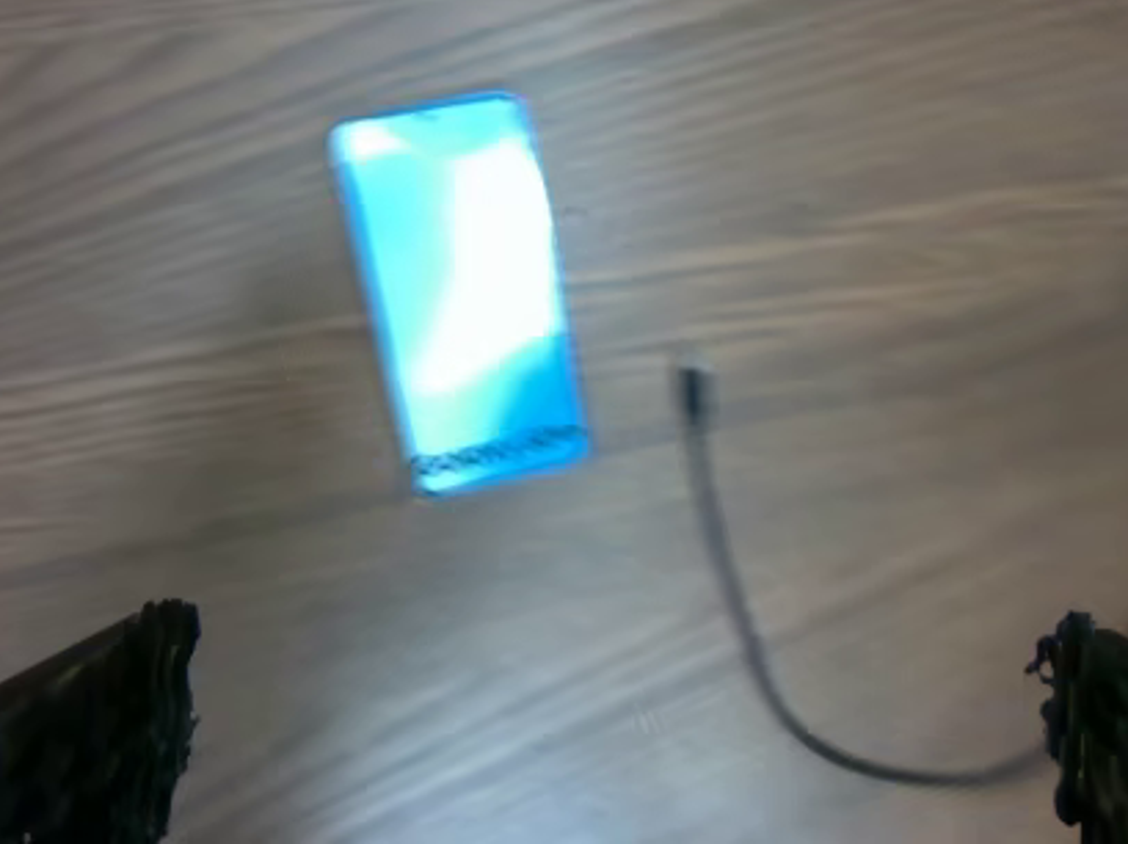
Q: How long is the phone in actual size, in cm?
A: 15.7
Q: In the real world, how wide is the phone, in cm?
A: 7.7
